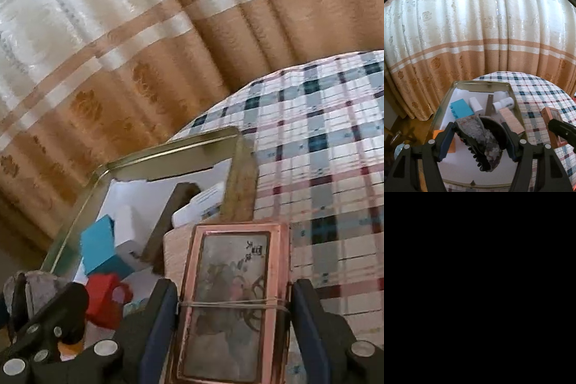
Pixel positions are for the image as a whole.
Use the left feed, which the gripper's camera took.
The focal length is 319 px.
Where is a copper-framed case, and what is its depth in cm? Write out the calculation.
Pixel: (228, 309)
Endpoints: (180, 303), (287, 316)
Apparent size = sqrt((287 - 180)**2 + (316 - 303)**2) = 108 px
True size ~ 3.9 cm
Distance = focal length * true size / apparent size = 319 * 3.9 / 108 = 11.5 cm
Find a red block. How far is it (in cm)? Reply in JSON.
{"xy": [107, 299], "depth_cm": 23.9}
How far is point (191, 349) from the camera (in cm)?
10.3
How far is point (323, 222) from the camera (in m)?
0.246
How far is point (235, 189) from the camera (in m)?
0.253
